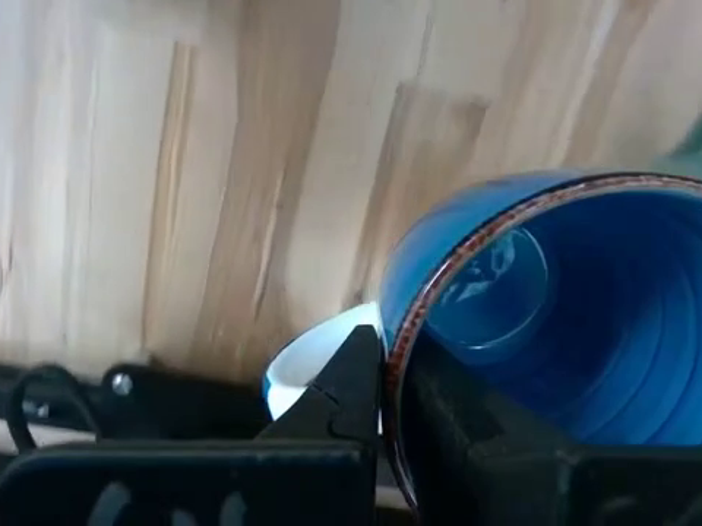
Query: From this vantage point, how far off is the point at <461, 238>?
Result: 80 mm
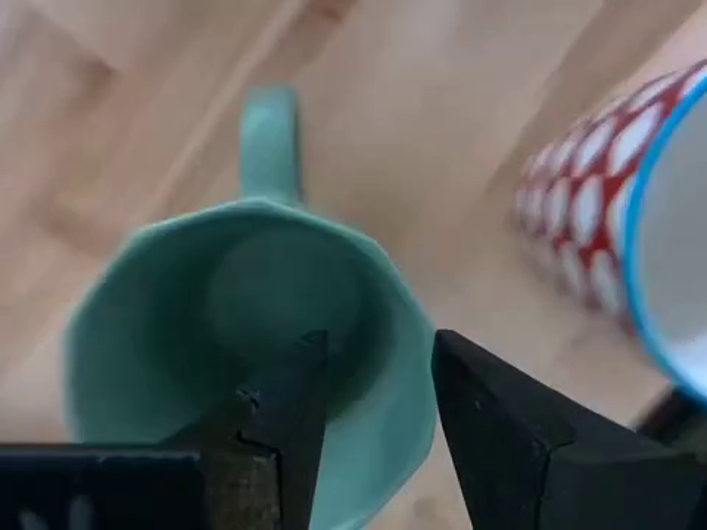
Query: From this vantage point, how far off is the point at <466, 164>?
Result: 198 mm
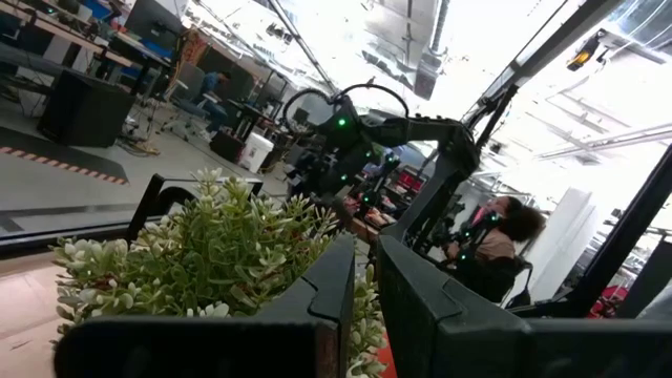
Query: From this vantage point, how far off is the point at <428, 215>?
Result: 751 mm
